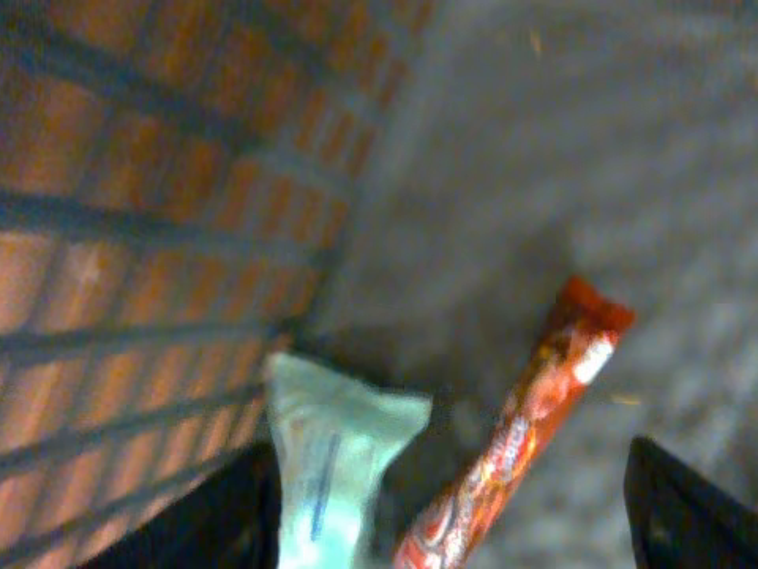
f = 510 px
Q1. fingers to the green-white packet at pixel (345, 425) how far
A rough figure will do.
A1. 16 cm from the fingertips.

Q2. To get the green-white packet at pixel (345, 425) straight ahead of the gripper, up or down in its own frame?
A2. You'd move down.

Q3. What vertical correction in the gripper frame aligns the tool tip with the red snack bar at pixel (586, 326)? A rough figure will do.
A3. Move the gripper 5 cm down.

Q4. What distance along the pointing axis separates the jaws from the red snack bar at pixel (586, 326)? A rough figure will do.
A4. Approximately 14 cm.

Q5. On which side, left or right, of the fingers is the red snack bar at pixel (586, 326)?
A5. The red snack bar at pixel (586, 326)? right.

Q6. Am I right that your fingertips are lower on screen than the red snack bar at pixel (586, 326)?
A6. Yes.

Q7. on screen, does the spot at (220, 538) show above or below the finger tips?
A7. In the camera image, the spot at (220, 538) is below the finger tips.

